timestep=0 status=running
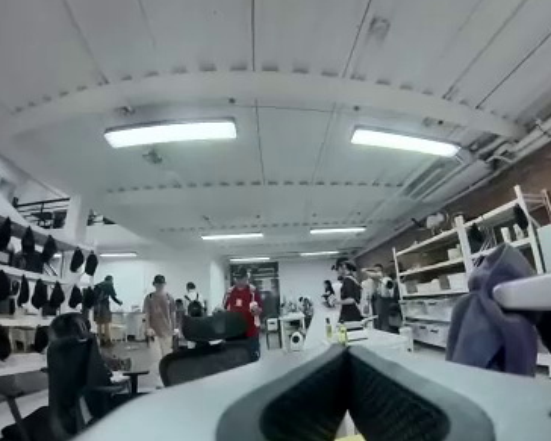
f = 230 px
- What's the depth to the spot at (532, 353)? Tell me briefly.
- The spot at (532, 353) sits about 0.09 m away.
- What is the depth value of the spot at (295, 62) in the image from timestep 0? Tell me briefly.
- It's about 1.65 m away.
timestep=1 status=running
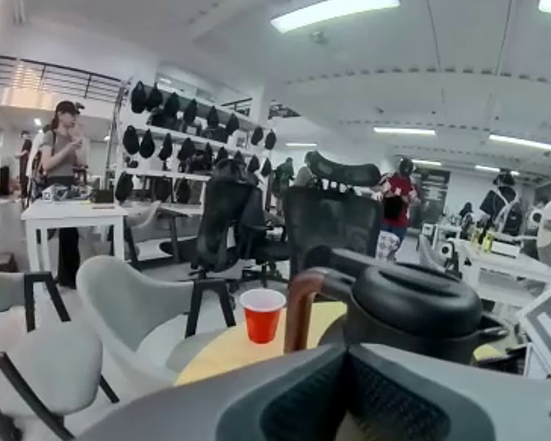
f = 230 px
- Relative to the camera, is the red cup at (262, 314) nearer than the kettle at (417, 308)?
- no
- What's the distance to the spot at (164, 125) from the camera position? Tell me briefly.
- Roughly 2.42 m.
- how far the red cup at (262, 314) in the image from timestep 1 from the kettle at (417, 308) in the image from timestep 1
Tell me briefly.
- It comes to 0.29 m.
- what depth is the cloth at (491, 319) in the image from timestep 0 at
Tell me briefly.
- It's about 0.12 m away.
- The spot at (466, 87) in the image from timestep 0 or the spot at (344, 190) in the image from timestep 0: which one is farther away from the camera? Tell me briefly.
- The spot at (344, 190) in the image from timestep 0 is further.
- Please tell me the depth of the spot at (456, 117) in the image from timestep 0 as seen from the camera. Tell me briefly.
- 1.72 m.
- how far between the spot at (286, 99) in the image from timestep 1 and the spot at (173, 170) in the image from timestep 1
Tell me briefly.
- My estimate is 2.75 m.
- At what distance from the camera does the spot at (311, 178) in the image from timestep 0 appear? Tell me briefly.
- It's 3.44 m away.
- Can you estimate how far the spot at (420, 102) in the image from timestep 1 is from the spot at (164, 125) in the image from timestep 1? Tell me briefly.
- Best guess: 3.84 m.
